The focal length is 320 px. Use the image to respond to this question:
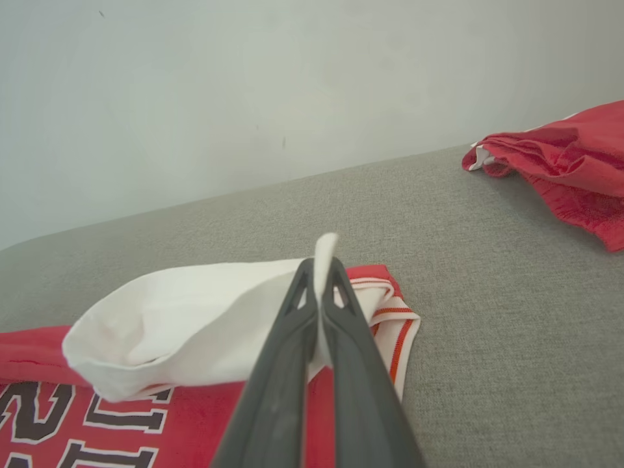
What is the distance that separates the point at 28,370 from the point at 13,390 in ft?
0.170

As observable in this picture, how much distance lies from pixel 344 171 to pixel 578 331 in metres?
0.288

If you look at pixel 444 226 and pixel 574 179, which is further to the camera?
pixel 444 226

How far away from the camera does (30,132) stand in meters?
0.606

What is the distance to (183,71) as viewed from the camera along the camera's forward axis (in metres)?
0.512

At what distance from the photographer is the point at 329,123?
1.693 feet

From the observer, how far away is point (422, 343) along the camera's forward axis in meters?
0.163

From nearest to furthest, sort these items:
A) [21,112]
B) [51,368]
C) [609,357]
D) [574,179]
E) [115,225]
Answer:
1. [609,357]
2. [574,179]
3. [51,368]
4. [115,225]
5. [21,112]

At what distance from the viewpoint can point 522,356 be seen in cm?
14.2

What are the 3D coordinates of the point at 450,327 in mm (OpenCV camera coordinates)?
(75, 51, 165)

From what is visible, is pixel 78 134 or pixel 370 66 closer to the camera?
pixel 370 66

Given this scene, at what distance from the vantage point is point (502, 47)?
42.4 cm

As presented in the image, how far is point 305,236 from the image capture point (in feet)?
0.913

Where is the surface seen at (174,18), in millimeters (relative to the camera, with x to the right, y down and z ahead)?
(-192, -302, 474)

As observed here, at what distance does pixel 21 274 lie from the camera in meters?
0.401

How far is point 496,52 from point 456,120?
9.7cm

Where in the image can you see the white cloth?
[195, 325]

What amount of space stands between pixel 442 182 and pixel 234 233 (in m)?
0.203
